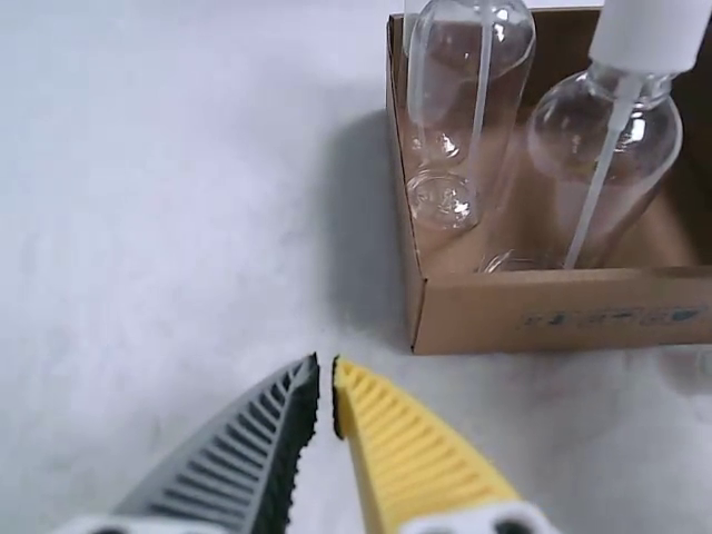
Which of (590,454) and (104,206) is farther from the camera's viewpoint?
(104,206)

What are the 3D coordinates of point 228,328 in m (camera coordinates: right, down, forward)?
(-0.069, 0.033, 0.268)

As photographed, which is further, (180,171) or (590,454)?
(180,171)

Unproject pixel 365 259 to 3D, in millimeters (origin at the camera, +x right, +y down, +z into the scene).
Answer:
(4, -5, 287)

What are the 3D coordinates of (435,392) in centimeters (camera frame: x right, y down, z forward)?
(3.8, 6.1, 24.8)

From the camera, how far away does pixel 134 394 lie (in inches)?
9.93

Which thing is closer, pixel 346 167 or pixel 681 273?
pixel 681 273

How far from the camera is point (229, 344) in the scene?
10.36 inches

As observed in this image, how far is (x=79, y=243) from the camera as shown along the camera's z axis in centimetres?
30.5

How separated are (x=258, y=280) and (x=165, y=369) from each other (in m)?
0.067

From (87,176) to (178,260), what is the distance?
4.01 inches

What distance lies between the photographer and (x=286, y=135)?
1.123 feet

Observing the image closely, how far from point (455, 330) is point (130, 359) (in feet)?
0.549

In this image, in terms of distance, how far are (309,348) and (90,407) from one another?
0.367ft

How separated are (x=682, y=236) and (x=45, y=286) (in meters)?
0.375

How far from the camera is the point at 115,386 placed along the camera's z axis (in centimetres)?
25.5

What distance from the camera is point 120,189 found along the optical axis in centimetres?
32.6

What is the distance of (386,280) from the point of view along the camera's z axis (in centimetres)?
28.0

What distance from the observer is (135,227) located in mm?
308

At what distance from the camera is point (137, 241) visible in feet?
0.992

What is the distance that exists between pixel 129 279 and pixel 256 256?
0.073 meters
